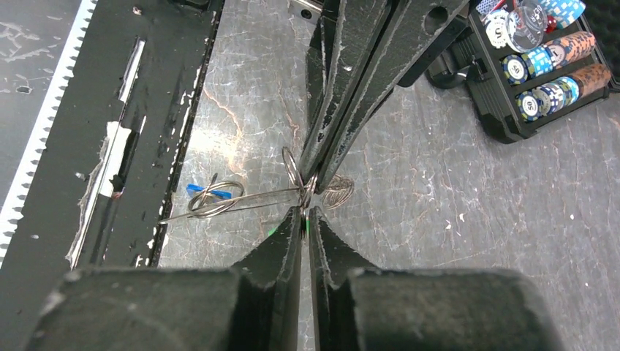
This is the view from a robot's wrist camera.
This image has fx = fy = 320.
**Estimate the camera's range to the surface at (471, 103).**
18 inches.

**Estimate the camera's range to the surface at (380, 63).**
5 inches.

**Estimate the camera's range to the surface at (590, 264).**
18 inches.

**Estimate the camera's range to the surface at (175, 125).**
13 inches.

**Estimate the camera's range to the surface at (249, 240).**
13 inches.

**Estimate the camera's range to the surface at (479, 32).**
16 inches.

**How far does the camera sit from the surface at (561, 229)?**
18 inches.

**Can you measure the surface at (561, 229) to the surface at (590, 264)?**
3 inches.

